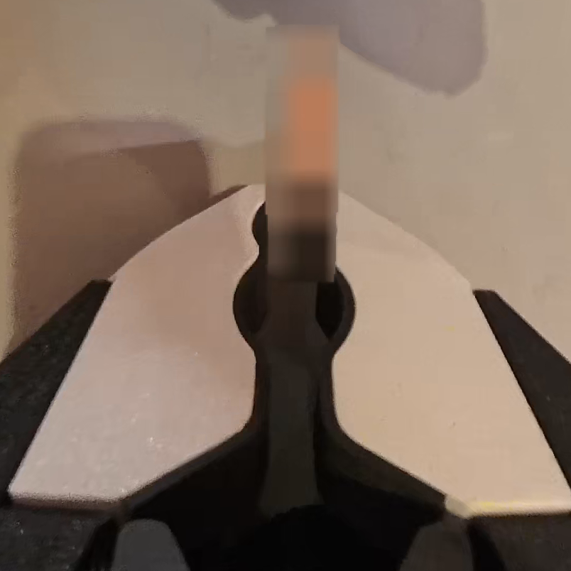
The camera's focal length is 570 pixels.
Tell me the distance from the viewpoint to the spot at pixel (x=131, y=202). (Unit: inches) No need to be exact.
6 in
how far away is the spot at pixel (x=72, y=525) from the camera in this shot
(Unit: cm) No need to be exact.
6 cm
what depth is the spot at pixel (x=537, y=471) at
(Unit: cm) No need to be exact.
7 cm
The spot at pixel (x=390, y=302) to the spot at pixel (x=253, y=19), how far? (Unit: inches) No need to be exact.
4 in
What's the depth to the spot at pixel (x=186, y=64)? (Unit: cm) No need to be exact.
15 cm
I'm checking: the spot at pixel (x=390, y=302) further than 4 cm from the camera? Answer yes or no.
yes
